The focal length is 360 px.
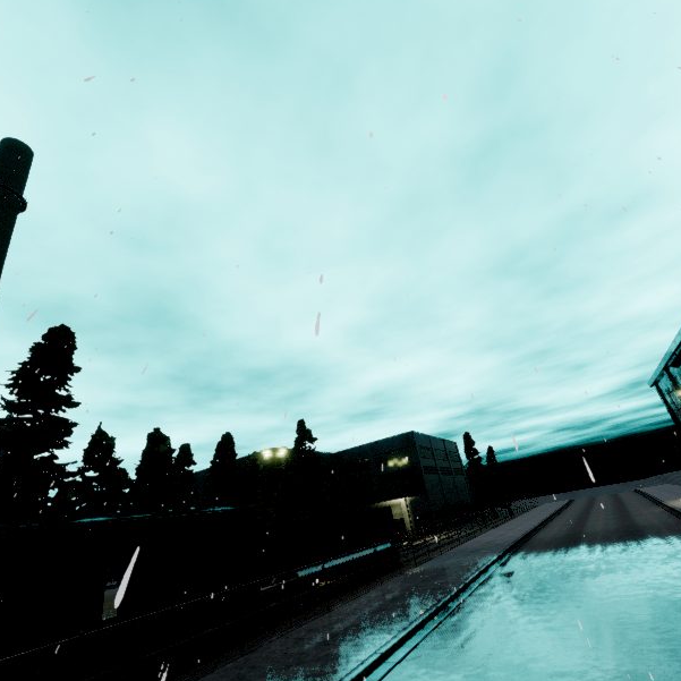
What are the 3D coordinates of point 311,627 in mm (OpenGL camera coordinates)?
(-1170, -11714, -14452)

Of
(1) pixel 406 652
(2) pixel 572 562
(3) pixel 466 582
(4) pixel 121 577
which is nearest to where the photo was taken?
(1) pixel 406 652

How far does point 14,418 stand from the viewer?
20.6 metres

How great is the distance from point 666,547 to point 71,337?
36.1m

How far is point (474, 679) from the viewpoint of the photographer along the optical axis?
8396mm

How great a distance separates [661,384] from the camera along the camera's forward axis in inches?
2165

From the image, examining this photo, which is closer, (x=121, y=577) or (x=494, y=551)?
(x=121, y=577)

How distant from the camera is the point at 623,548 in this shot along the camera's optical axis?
19546 millimetres

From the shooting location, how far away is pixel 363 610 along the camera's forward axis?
15616 mm

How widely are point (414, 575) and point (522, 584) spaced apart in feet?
24.7

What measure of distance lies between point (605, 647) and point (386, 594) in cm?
1131

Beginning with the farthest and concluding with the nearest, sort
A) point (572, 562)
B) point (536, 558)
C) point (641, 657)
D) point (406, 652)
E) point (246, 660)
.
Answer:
point (536, 558) > point (572, 562) > point (246, 660) > point (406, 652) > point (641, 657)

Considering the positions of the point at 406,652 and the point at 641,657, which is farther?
the point at 406,652

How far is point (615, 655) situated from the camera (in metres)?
8.25

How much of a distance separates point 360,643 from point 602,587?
966 cm

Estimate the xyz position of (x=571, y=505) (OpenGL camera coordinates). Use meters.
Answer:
(39.15, -28.26, -59.69)

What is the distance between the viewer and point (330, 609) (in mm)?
17261

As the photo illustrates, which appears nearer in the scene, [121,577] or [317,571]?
[121,577]

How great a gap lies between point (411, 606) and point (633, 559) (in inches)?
450

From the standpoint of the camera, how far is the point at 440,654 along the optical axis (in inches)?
401

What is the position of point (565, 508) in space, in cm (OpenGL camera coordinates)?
(3632, -2724, -5677)

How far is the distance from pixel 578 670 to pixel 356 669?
537cm

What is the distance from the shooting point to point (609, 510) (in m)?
41.4
